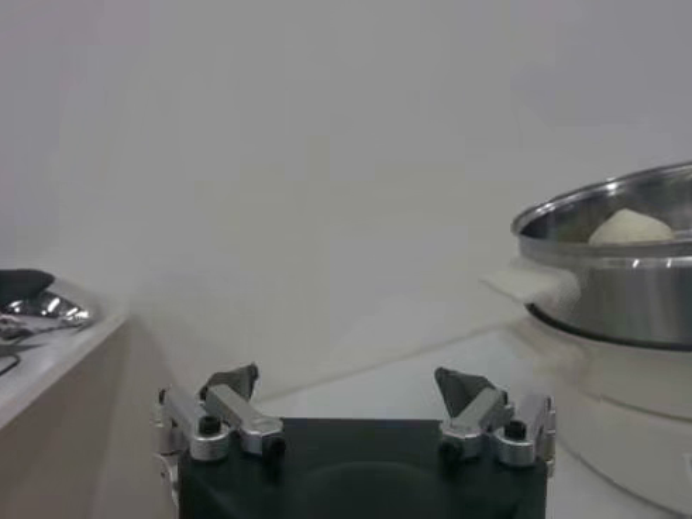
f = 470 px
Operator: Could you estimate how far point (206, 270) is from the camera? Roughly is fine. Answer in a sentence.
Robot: Seen from the camera, point (206, 270) lies at a depth of 27in.
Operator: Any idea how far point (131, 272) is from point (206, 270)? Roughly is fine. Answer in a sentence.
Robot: The straight-line distance between point (131, 272) and point (206, 270) is 4in.
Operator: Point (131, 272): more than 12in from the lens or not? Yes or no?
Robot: Yes.
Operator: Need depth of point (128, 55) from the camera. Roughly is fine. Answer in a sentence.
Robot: Relative to the camera, point (128, 55) sits at a depth of 25in.
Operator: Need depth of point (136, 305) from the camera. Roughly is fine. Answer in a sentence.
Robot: In this image, the depth of point (136, 305) is roughly 27in.
